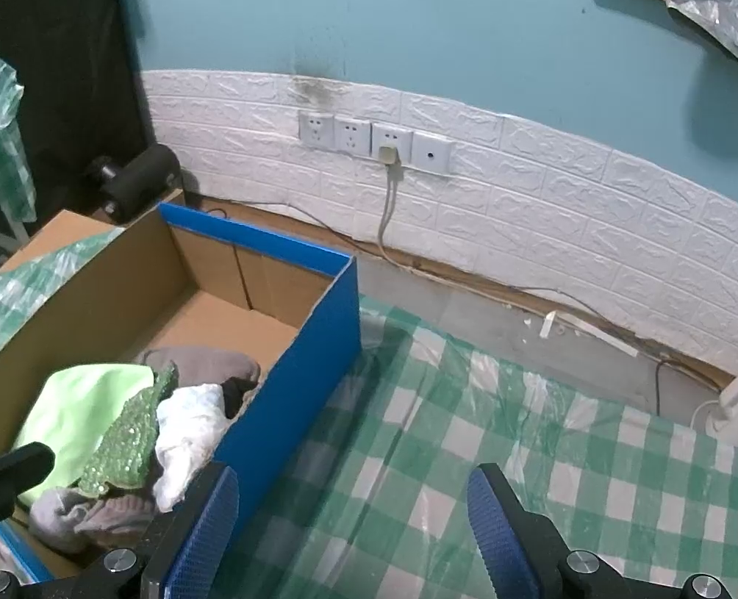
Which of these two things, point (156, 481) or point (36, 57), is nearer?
point (156, 481)

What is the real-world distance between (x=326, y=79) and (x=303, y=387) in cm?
72.9

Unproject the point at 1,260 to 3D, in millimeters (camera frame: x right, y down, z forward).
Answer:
(-1137, -167, 1076)

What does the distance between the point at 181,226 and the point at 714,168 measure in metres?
0.809

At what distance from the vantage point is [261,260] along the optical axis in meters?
0.391

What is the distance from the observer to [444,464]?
1.115ft

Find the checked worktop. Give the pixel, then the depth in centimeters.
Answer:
[422, 532], 30.2 centimeters

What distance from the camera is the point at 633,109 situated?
61.3 cm

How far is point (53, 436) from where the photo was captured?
0.977ft

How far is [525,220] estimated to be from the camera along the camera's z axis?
0.857 m

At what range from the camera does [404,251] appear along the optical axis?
105.2cm

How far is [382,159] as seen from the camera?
91.0 cm

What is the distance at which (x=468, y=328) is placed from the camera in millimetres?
945

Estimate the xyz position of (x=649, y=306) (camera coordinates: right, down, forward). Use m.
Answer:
(0.591, -0.002, 0.829)

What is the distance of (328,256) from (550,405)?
9.05 inches

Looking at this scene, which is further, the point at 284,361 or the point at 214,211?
the point at 214,211

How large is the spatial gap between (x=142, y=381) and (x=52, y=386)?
0.276 feet

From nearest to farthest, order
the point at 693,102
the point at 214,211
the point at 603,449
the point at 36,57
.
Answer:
the point at 603,449, the point at 693,102, the point at 36,57, the point at 214,211
